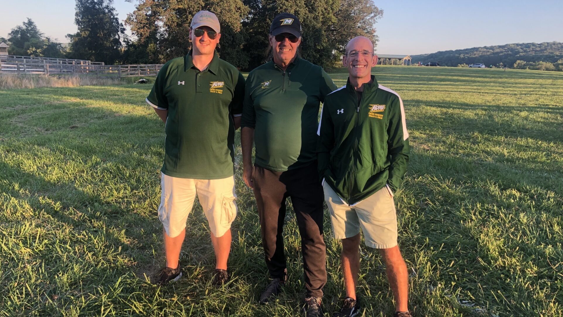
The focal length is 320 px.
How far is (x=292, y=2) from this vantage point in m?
40.2

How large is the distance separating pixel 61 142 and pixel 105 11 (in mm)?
63119

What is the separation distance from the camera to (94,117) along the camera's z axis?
32.8ft

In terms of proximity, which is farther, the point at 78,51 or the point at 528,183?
the point at 78,51

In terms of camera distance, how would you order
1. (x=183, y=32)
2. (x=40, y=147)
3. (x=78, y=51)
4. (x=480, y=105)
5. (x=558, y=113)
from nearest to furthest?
(x=40, y=147), (x=558, y=113), (x=480, y=105), (x=183, y=32), (x=78, y=51)

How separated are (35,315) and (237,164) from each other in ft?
11.8

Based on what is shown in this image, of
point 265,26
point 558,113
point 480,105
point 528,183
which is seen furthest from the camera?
point 265,26

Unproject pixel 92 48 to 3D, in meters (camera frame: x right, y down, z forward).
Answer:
(-32.27, -18.73, 54.05)

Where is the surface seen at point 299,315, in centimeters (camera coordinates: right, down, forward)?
(14, 121, 244)

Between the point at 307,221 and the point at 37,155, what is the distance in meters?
5.99

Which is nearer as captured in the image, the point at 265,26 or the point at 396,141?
the point at 396,141

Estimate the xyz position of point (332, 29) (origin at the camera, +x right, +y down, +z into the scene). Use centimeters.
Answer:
(831, -2082, 5133)

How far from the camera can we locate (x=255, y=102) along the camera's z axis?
2397 millimetres

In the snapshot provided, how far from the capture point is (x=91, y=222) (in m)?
3.80

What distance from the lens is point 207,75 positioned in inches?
98.5

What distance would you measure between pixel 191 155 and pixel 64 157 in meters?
4.77

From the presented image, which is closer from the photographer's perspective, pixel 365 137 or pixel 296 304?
pixel 365 137

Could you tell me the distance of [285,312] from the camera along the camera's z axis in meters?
2.46

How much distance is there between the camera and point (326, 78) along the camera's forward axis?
246 centimetres

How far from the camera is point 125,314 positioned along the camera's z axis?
2.47 meters

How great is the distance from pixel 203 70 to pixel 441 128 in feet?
27.1

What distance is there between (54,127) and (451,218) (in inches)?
378

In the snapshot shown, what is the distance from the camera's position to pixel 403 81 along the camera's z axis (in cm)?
2961
